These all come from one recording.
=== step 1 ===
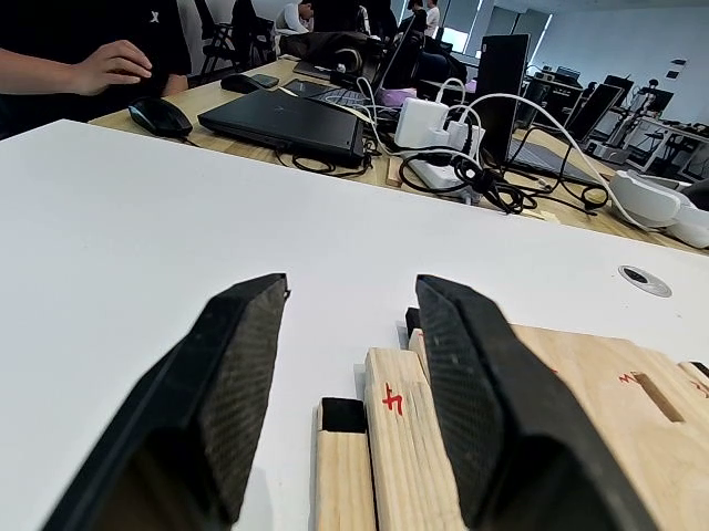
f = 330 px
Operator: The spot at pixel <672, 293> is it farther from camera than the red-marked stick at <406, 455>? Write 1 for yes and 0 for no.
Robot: 1
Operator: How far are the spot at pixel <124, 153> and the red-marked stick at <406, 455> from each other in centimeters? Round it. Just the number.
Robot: 42
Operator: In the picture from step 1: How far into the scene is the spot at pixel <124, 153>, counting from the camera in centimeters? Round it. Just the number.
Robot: 37
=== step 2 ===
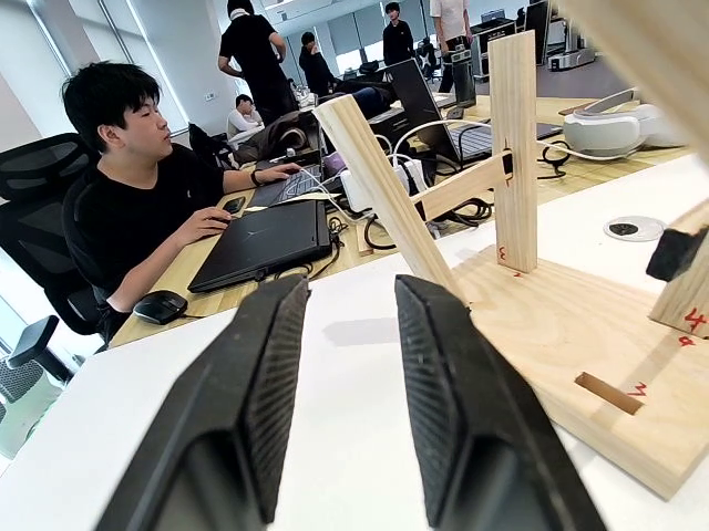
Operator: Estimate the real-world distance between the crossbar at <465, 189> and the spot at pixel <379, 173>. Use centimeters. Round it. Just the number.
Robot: 9
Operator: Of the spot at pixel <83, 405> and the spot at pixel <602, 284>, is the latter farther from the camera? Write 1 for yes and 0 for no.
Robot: 0
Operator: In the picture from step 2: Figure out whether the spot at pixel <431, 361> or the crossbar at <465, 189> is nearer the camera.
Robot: spot at pixel <431, 361>
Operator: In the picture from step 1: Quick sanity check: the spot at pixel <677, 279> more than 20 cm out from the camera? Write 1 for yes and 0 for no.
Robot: 1
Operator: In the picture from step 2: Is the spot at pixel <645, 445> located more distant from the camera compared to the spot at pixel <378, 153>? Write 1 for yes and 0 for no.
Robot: 0
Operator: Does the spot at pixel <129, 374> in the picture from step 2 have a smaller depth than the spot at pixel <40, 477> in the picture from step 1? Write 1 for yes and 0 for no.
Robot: 0
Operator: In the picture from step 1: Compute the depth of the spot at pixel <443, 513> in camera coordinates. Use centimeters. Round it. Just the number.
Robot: 13
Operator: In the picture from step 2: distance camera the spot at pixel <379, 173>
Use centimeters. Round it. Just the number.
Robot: 25
